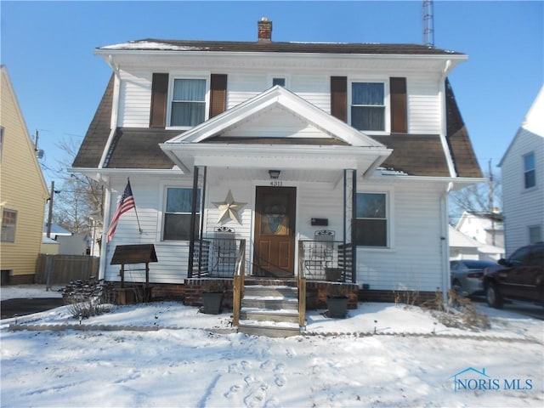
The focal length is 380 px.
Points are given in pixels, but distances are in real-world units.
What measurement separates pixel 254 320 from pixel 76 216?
1367 inches

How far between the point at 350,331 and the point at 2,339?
5385 mm

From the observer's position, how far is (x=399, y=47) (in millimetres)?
11047

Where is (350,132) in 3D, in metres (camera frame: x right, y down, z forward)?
(1.61, -1.47, 7.75)

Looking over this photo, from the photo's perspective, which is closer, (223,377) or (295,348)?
(223,377)

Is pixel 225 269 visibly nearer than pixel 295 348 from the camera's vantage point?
No

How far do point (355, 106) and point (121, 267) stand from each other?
7221 mm

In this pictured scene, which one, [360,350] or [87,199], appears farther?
[87,199]

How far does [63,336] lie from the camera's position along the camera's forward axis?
19.5ft

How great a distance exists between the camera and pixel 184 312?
734cm

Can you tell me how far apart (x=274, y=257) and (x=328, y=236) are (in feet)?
4.66

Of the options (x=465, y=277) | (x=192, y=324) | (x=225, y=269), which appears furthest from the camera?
(x=465, y=277)

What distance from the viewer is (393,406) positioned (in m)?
3.79

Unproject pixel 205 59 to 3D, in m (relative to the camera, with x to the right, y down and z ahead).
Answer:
(-1.76, -3.82, 9.98)

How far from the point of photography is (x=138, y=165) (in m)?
9.23

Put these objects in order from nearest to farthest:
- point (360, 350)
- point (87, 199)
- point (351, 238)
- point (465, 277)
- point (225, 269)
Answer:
point (360, 350) < point (351, 238) < point (225, 269) < point (465, 277) < point (87, 199)

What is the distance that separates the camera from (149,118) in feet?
33.0

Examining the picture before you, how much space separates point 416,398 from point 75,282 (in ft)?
24.2

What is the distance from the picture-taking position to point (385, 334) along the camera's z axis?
6137 millimetres

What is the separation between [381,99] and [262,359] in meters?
7.66

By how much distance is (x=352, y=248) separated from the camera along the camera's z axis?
24.7 feet

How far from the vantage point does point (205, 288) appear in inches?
293

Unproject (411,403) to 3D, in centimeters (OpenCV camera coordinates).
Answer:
(143, 204, 386)
